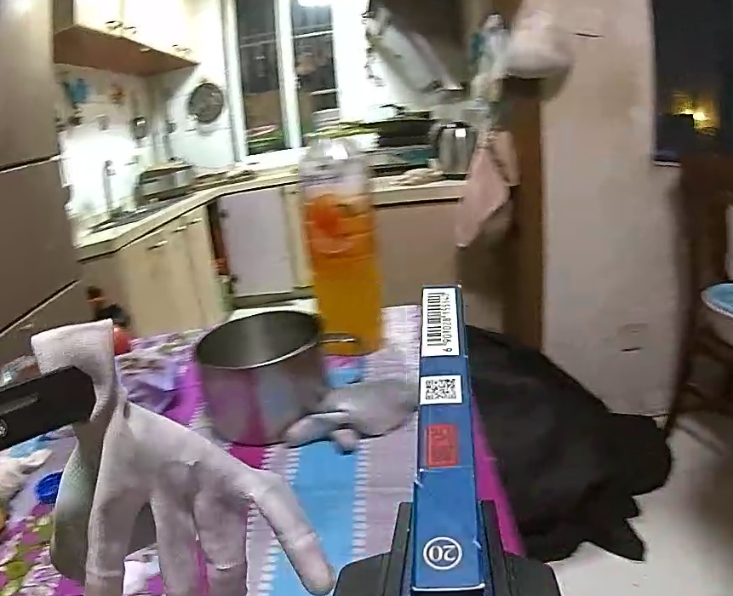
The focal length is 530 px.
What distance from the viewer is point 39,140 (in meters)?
1.131

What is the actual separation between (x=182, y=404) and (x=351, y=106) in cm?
319.5

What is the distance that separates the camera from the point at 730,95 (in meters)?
1.379

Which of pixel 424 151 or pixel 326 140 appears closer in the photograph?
pixel 326 140

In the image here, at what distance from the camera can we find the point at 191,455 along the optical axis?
0.198m

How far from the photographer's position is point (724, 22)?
1293 mm

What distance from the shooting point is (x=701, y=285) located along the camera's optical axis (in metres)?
1.330

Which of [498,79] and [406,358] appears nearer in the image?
[406,358]

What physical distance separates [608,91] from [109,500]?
5.024ft

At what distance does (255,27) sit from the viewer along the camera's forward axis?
3287mm

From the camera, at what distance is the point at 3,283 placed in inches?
39.16

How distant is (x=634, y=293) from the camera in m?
1.490

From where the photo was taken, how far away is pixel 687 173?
1304mm

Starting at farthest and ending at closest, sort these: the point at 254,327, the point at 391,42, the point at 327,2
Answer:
the point at 327,2
the point at 391,42
the point at 254,327

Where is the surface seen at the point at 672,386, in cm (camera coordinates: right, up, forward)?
(105.8, -28.1, 157.7)

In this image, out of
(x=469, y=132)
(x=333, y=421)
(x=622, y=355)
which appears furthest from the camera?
(x=469, y=132)

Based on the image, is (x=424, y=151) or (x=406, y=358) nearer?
(x=406, y=358)

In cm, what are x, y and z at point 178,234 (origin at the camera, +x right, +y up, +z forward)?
(-88.5, 31.7, 234.2)

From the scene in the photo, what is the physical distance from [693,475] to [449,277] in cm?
102.7

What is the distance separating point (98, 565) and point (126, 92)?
3397 mm

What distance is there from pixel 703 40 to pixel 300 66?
2.719 metres

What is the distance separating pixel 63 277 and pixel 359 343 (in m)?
1.013

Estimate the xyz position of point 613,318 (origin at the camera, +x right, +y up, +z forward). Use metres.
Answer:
(0.772, -0.049, 1.518)
